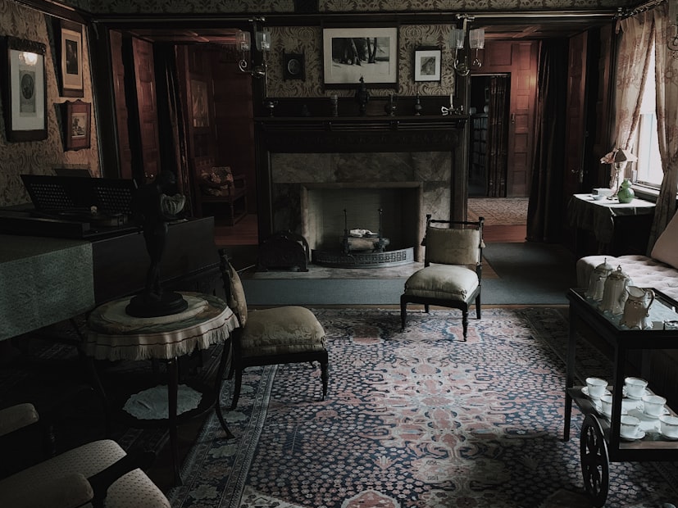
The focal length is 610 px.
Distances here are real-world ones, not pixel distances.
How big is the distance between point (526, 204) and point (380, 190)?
195 inches

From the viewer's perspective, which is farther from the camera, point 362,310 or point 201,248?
point 362,310

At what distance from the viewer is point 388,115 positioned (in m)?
6.84

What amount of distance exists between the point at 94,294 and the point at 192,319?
0.91 metres

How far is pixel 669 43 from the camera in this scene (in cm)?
529

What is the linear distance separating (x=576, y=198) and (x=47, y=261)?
5.23m

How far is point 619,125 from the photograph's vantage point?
6.43 m

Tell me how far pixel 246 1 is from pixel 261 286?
3173mm

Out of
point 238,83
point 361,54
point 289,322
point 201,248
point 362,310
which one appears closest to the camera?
point 289,322

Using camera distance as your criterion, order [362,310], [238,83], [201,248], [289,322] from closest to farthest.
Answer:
1. [289,322]
2. [201,248]
3. [362,310]
4. [238,83]

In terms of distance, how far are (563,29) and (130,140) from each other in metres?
5.69

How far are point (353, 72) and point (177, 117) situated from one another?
136 inches

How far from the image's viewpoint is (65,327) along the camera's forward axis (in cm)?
497

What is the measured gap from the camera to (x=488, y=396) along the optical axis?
3704mm

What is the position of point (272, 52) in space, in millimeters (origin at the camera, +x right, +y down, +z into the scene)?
(-747, -2279, 6856)

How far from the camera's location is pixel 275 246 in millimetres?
6817

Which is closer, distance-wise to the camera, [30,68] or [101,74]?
[30,68]

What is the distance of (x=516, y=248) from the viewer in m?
7.80

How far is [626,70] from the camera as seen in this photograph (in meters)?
6.25

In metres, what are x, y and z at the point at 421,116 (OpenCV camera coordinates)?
(0.93, -1.54, 6.76)

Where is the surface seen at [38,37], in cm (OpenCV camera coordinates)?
(-284, -205, 582)

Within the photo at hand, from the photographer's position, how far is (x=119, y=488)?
1995 millimetres

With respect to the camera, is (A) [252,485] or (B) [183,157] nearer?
(A) [252,485]
